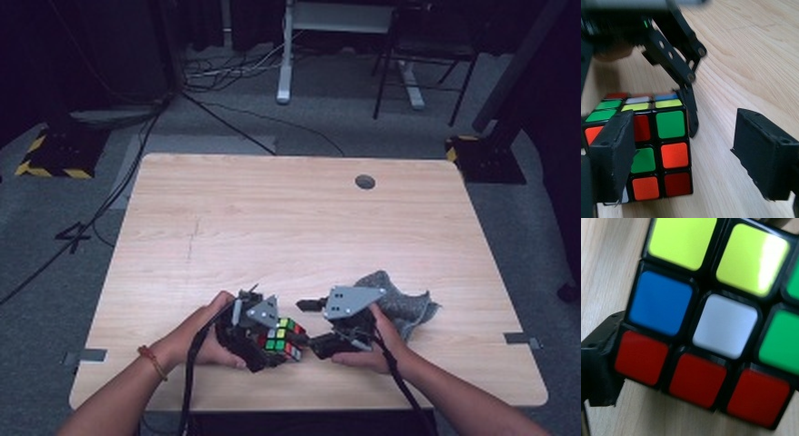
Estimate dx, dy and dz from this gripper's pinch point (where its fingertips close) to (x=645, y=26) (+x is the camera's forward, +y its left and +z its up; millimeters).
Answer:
(16, 25, 61)

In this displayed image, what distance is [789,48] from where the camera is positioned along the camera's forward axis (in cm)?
31.0

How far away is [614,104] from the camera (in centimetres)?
11.6

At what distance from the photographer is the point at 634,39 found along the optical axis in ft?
0.440

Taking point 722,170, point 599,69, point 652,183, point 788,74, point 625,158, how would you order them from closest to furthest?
point 625,158 < point 652,183 < point 722,170 < point 599,69 < point 788,74

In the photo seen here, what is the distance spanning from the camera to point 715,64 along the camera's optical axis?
0.872 feet

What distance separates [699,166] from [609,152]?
0.118 metres

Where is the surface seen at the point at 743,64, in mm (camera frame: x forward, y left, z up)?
(272, -70, 59)

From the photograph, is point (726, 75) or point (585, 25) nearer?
point (585, 25)

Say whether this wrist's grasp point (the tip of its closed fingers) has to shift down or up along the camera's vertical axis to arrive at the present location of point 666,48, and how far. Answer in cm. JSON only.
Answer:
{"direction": "up", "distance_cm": 5.0}

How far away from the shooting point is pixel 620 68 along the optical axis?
0.792 ft

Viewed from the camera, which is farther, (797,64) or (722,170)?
(797,64)

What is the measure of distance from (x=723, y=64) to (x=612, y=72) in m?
0.143

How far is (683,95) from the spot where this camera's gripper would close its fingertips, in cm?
4.3

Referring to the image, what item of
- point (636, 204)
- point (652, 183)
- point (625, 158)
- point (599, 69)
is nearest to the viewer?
point (625, 158)

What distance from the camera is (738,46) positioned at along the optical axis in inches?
11.90

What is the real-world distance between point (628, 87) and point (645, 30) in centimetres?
10.3

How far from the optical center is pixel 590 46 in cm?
11.9

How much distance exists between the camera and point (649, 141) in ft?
0.318

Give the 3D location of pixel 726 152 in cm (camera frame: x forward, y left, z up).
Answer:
(18.2, -3.2, -3.9)

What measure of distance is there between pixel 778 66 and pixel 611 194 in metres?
0.271

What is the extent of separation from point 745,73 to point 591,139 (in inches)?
8.45

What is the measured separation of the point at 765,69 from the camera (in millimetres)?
270

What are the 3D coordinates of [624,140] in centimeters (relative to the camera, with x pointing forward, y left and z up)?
(7.2, 2.5, -1.2)

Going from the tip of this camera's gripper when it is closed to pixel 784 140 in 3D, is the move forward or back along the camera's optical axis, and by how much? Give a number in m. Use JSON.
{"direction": "back", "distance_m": 0.041}

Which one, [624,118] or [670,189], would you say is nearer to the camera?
[624,118]

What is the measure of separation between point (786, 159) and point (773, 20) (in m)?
0.364
